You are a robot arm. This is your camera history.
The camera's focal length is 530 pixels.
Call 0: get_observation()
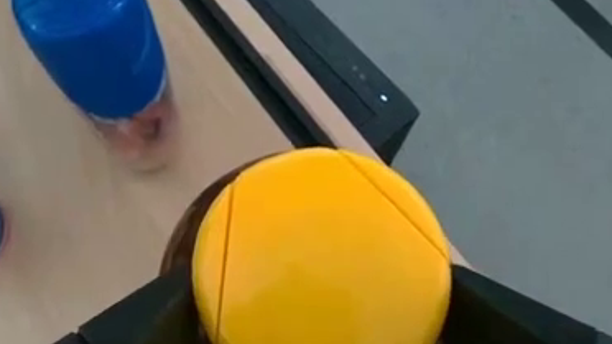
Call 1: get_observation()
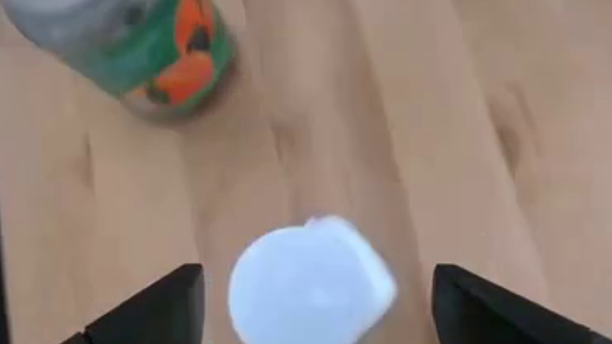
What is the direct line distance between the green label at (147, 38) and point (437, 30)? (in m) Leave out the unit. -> 0.129
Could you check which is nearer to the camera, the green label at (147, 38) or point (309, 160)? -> green label at (147, 38)
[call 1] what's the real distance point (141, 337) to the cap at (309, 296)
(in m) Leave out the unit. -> 0.080
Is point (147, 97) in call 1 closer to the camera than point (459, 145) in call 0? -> Yes.
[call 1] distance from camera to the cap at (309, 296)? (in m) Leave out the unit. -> 0.146
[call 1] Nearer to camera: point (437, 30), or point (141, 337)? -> point (141, 337)
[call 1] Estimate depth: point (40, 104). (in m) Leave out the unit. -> 0.276
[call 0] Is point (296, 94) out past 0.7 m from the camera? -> No.
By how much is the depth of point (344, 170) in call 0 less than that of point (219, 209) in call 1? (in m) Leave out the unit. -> 0.145
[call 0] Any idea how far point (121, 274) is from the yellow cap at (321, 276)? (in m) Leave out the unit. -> 0.158
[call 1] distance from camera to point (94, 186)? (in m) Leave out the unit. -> 0.259
